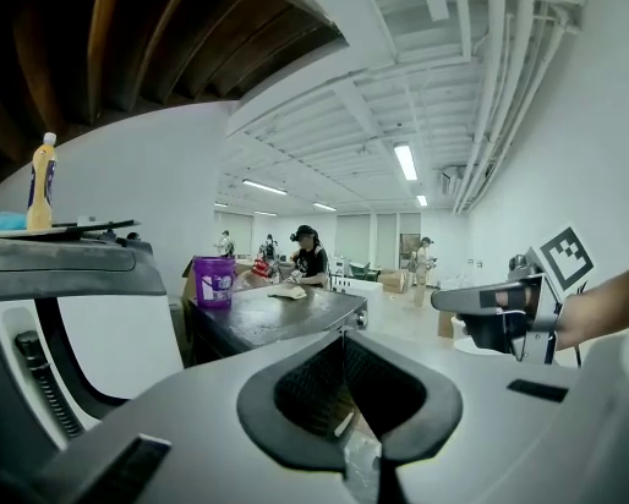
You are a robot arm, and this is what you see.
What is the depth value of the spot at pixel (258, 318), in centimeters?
The spot at pixel (258, 318) sits about 58.1 centimeters away.
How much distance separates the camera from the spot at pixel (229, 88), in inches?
48.7 inches from the camera.
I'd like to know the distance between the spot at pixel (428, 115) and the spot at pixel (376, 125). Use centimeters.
I get 64.1 centimeters.
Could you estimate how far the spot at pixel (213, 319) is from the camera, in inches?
The depth is 21.2 inches.
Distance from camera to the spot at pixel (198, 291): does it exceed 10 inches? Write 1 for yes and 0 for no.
1
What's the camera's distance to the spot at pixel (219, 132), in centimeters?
152.5 centimeters.
